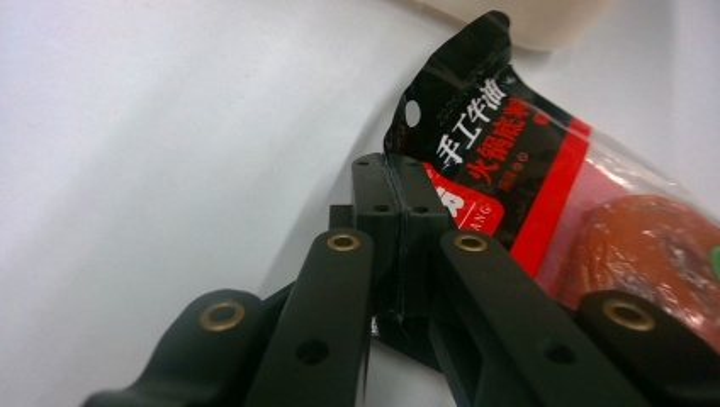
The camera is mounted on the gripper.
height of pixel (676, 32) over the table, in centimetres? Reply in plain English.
It's 0cm up.
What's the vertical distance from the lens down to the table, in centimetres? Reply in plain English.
The camera is at 11cm.
